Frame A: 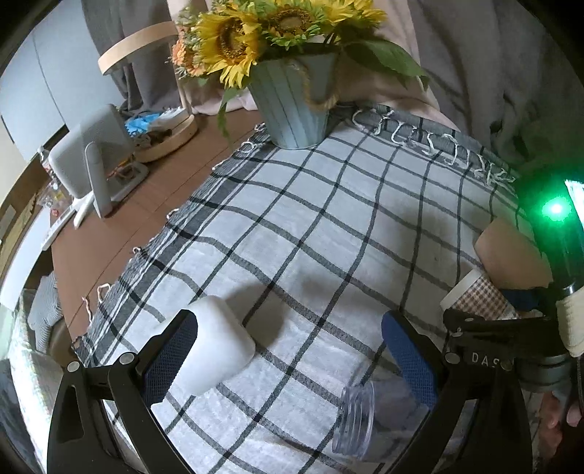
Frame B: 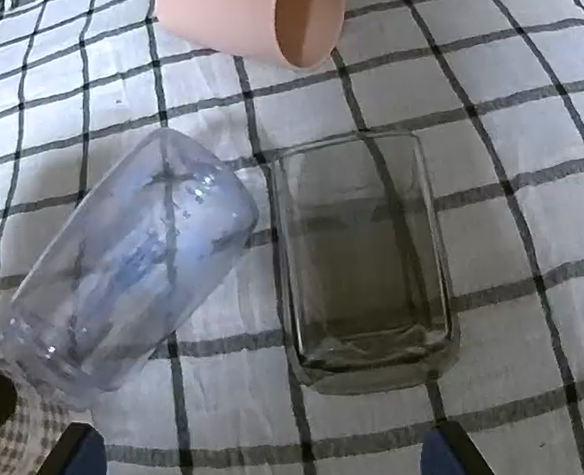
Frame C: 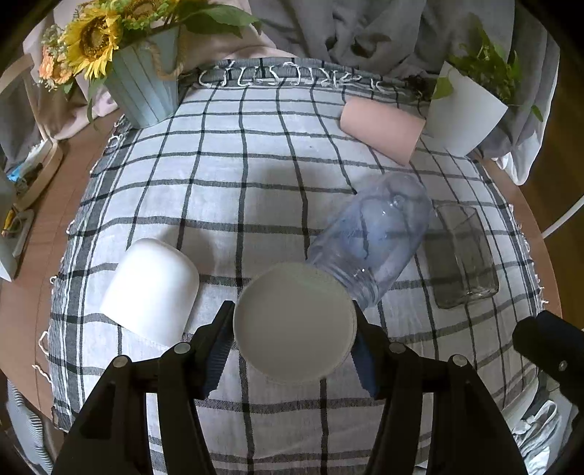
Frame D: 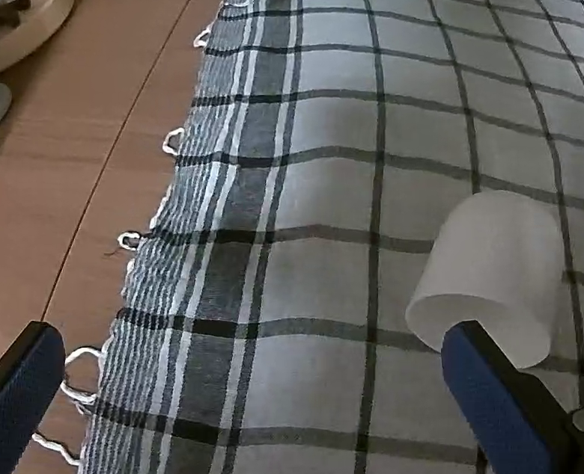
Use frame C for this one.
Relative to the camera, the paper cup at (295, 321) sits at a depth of 8.4cm.
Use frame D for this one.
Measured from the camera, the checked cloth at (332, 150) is 27.6cm away.
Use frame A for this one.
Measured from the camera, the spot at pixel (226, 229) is 25.9cm away.
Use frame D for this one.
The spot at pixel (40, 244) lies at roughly 26.2cm from the camera.
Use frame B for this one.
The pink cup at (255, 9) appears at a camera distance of 27.1cm.
